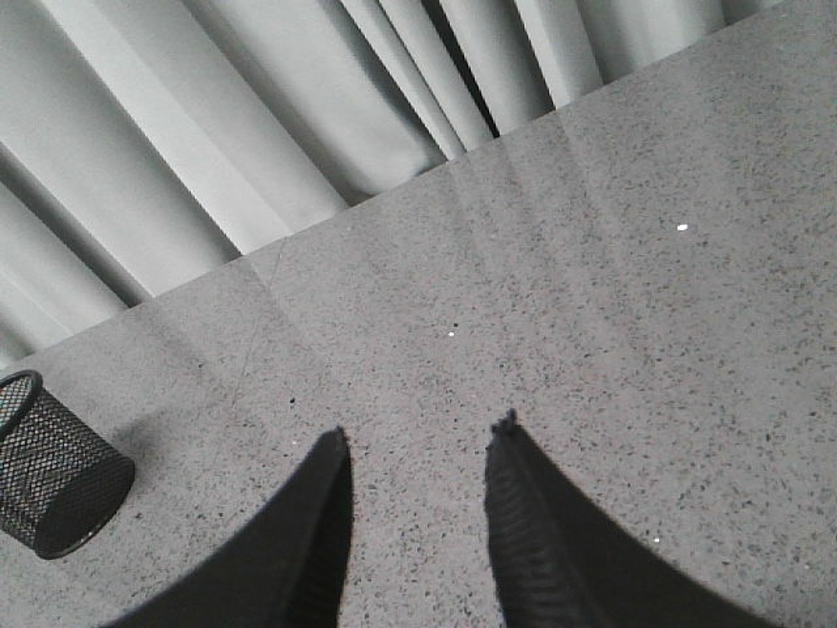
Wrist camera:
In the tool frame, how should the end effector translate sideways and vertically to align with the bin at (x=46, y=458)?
left by 24.4 centimeters, down by 17.5 centimeters
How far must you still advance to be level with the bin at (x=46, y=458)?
26.5 centimeters
